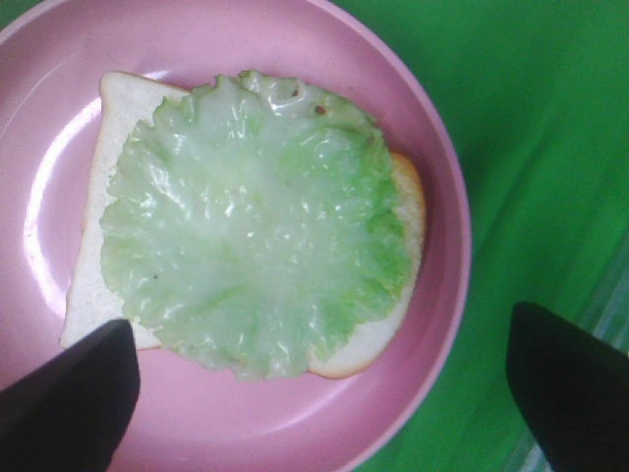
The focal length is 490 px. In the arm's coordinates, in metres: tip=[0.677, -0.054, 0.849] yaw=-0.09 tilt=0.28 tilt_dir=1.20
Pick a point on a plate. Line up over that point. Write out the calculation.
Plate: at (200, 420)
Spot straight below the gripper: (296, 283)
Offset right in the image: about -0.039 m
Offset up in the image: about -0.065 m
Image right, in the arm's axes = (cos(yaw), sin(yaw)) = (cos(-0.09), sin(-0.09)) = (0.996, -0.090)
Image up, in the arm's axes = (-sin(yaw), cos(yaw)) = (0.090, 0.996)
Move = offset right * image right + offset up * image up = -0.039 * (0.996, -0.090) + (-0.065) * (0.090, 0.996) = (-0.045, -0.061) m
Target = tip + move = (0.677, -0.054) + (-0.045, -0.061) = (0.632, -0.115) m
Length of the move = sqrt((-0.045)^2 + (-0.061)^2) = 0.076 m
Already lined up (within 0.02 m)? 0.076 >= 0.02, so no
